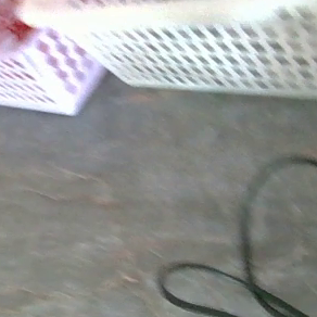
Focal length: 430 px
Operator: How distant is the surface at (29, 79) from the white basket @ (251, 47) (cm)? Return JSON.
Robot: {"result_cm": 19.0}
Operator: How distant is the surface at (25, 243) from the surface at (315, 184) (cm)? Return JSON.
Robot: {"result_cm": 20.6}
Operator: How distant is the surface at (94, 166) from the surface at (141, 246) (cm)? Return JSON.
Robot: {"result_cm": 9.0}
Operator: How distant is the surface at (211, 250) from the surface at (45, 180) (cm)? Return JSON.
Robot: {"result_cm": 16.2}
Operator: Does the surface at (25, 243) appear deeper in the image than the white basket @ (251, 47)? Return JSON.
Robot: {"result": true}
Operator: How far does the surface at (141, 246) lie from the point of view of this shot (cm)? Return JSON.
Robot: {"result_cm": 27.2}
